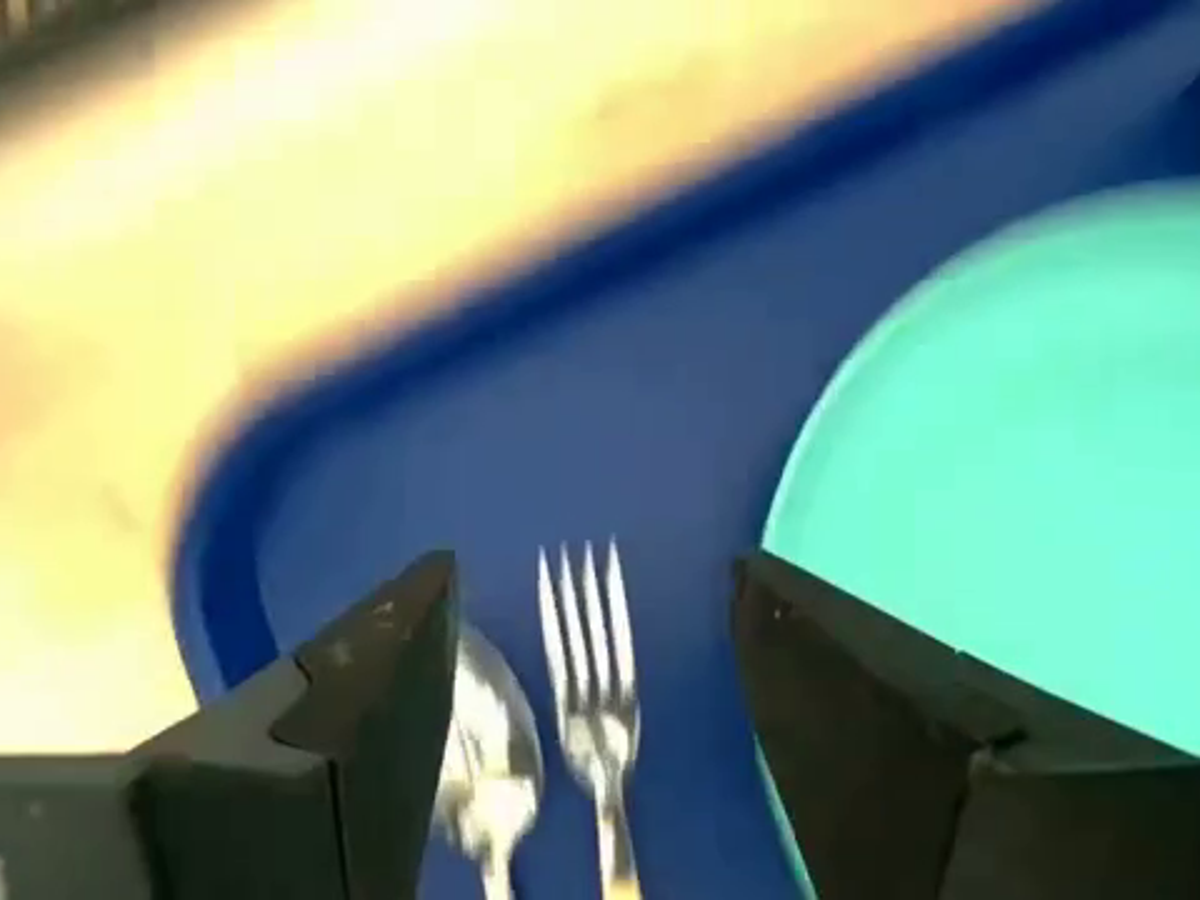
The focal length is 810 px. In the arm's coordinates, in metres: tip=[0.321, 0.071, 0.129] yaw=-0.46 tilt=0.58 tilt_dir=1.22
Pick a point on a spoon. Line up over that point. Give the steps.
Spoon: pixel (483, 736)
Spot straight below the gripper: (589, 626)
Offset right in the image: about -0.031 m
Offset up in the image: about -0.031 m
Image right, in the arm's axes = (cos(yaw), sin(yaw)) = (cos(-0.46), sin(-0.46)) = (0.896, -0.444)
Image up, in the arm's axes = (-sin(yaw), cos(yaw)) = (0.444, 0.896)
Move = offset right * image right + offset up * image up = -0.031 * (0.896, -0.444) + (-0.031) * (0.444, 0.896) = (-0.042, -0.014) m
Target = tip + move = (0.321, 0.071) + (-0.042, -0.014) = (0.279, 0.057) m
Length of the move = sqrt((-0.042)^2 + (-0.014)^2) = 0.044 m
Lined up before moving (within 0.02 m)? 0.044 >= 0.02, so no
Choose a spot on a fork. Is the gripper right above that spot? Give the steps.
Fork: pixel (586, 656)
Spot straight below the gripper: (589, 626)
Offset right in the image: about -0.001 m
Offset up in the image: about -0.008 m
Image right, in the arm's axes = (cos(yaw), sin(yaw)) = (cos(-0.46), sin(-0.46)) = (0.896, -0.444)
Image up, in the arm's axes = (-sin(yaw), cos(yaw)) = (0.444, 0.896)
Move = offset right * image right + offset up * image up = -0.001 * (0.896, -0.444) + (-0.008) * (0.444, 0.896) = (-0.004, -0.007) m
Target = tip + move = (0.321, 0.071) + (-0.004, -0.007) = (0.317, 0.064) m
Length of the move = sqrt((-0.004)^2 + (-0.007)^2) = 0.008 m
Lined up (within 0.02 m)? 0.008 < 0.02, so yes
